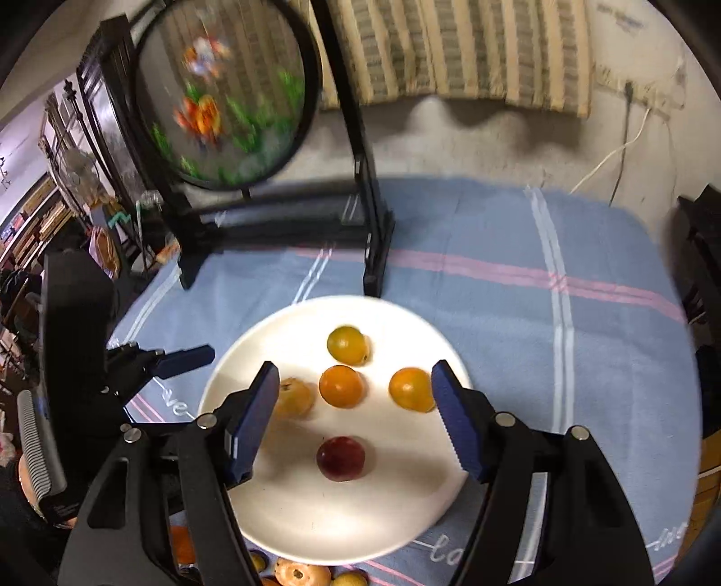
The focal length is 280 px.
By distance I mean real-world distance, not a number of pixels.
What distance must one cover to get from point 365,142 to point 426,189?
0.667 ft

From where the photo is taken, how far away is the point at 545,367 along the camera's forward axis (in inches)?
8.16

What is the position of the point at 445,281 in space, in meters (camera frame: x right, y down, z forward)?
(0.100, -0.014, 0.302)

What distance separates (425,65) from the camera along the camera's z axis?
58.0cm

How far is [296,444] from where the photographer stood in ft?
0.737

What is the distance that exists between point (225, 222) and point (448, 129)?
72.1 centimetres

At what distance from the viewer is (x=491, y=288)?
0.277 m

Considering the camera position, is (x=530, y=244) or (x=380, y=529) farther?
(x=530, y=244)

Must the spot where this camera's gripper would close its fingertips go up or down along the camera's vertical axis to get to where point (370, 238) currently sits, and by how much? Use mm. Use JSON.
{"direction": "up", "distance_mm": 101}

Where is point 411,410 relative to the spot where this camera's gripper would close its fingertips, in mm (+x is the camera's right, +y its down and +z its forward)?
(46, 65, 95)

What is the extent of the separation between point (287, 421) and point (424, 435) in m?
0.128

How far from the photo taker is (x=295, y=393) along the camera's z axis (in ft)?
0.758

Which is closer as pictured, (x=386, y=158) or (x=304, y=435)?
(x=304, y=435)

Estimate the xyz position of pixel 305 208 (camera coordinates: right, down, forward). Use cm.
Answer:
(-9.3, -15.6, 48.1)

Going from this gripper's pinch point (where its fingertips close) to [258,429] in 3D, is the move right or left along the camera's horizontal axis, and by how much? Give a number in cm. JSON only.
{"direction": "left", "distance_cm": 3.5}

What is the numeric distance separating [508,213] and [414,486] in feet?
1.162

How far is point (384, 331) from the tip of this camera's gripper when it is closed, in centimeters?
13.9

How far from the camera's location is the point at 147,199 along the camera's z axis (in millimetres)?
855

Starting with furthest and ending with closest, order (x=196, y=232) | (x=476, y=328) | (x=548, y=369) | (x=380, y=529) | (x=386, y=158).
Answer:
(x=386, y=158), (x=196, y=232), (x=476, y=328), (x=548, y=369), (x=380, y=529)

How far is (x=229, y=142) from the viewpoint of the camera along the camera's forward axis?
0.915ft

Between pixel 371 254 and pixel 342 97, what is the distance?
0.176 metres

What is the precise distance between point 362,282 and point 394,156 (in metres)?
0.748

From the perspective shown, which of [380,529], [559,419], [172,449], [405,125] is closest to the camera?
[172,449]

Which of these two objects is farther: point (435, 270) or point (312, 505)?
point (435, 270)

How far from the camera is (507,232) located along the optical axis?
318mm

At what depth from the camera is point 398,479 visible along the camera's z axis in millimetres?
186

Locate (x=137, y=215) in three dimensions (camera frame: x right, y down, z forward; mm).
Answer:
(-1360, -489, 1271)
